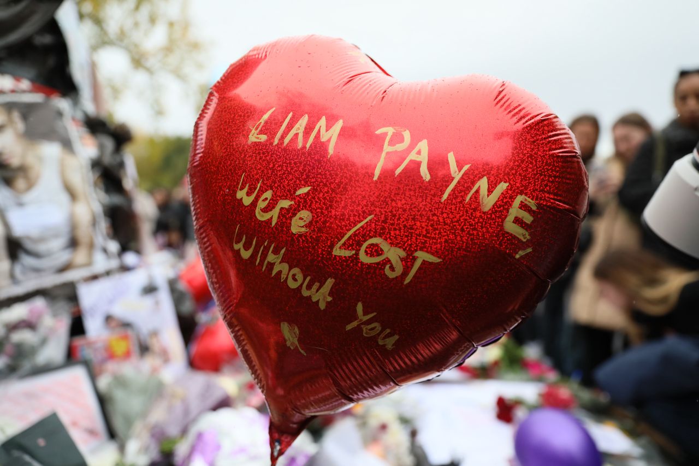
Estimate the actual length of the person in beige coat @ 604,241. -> about 1.50 metres
